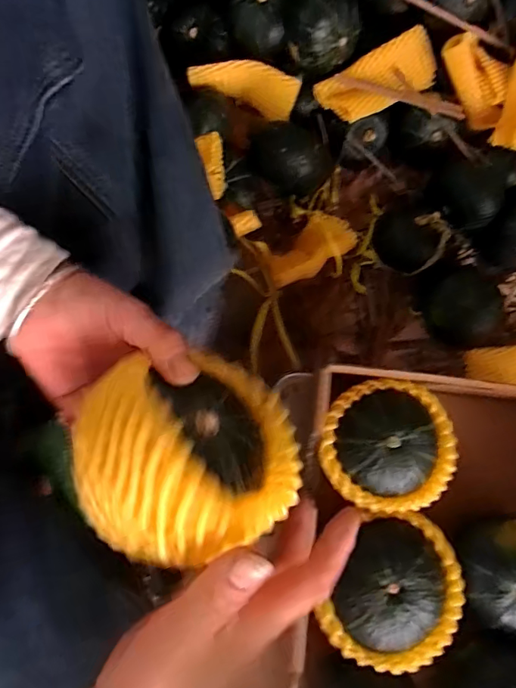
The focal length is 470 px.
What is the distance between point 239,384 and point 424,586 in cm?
23.8

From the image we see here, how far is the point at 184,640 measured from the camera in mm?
217

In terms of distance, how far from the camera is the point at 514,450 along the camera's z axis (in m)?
0.439

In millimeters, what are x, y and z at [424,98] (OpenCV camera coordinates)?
(196, -290, 530)

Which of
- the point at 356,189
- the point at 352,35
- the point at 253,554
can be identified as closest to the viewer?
the point at 253,554

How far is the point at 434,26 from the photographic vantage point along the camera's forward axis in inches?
20.10

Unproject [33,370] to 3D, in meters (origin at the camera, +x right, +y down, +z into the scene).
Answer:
(-0.136, 0.016, 0.290)

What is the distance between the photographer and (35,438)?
38.9 centimetres

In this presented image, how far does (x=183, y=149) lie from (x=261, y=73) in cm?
21.5

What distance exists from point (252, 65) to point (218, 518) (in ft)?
1.700

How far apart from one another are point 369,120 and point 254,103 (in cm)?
14.2

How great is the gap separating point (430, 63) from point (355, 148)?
0.448 feet

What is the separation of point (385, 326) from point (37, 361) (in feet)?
1.310

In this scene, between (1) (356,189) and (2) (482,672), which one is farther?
(1) (356,189)

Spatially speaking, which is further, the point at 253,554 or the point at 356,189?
the point at 356,189

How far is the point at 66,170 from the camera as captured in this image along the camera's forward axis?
0.325 meters

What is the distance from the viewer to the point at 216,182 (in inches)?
19.88

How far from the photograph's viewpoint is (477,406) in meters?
0.466

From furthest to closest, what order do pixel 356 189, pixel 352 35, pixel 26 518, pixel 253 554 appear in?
pixel 356 189
pixel 352 35
pixel 26 518
pixel 253 554

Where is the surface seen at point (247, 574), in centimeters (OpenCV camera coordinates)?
(-0.4, 9.9, 21.0)

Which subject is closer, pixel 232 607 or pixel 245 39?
pixel 232 607

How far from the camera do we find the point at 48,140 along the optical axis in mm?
306

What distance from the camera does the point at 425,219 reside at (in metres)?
0.532
